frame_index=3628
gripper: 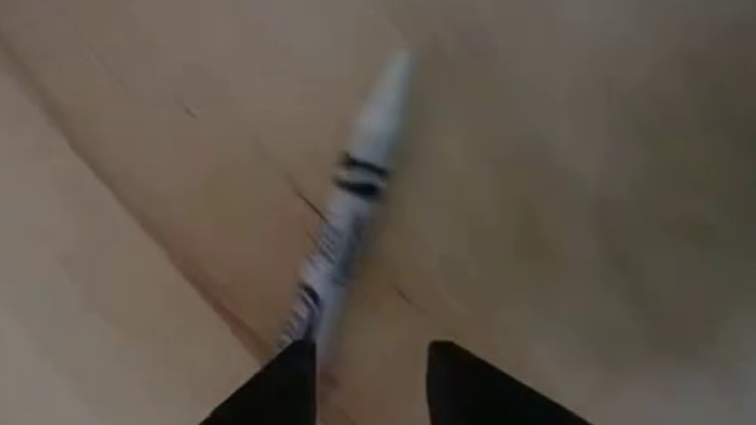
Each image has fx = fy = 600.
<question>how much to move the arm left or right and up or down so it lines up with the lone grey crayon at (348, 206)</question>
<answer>Left 5 mm and up 27 mm</answer>
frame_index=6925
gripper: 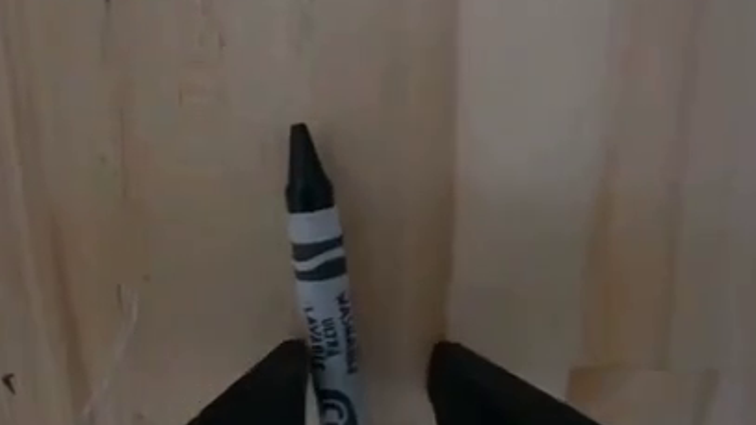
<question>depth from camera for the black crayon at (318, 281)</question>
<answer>77 mm</answer>
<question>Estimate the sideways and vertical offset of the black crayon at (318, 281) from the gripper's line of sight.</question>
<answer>Left 11 mm and up 27 mm</answer>
